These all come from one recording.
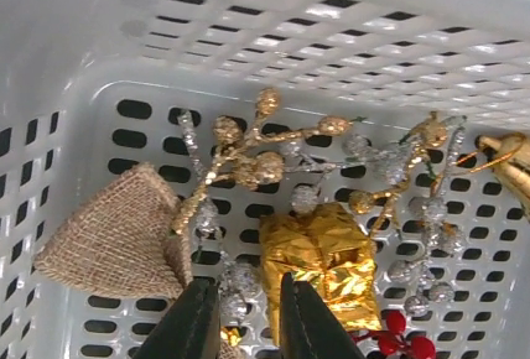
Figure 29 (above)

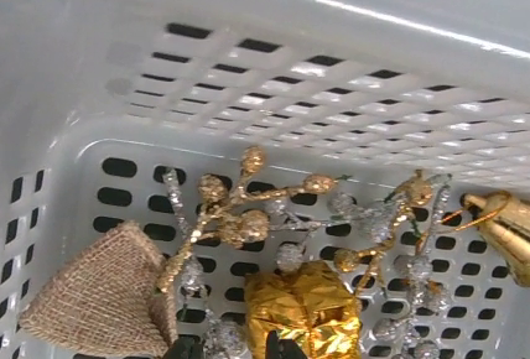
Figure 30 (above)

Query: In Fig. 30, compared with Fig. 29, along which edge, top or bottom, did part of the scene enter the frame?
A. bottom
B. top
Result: B
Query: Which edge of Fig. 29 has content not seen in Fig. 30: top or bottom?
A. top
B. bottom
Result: B
